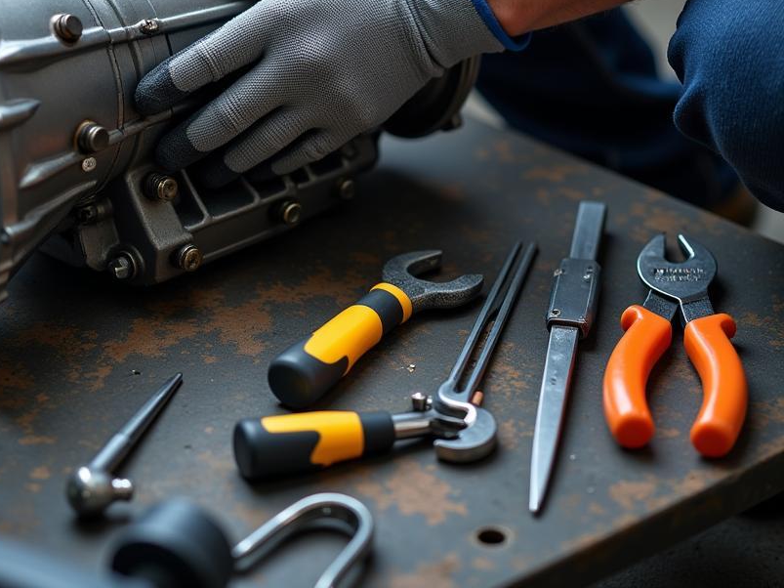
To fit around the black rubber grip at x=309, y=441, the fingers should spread 0.03 m.
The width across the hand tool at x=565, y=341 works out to 0.02 m.
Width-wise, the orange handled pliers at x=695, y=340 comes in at 0.08 m.
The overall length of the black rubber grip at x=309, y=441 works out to 0.09 m.
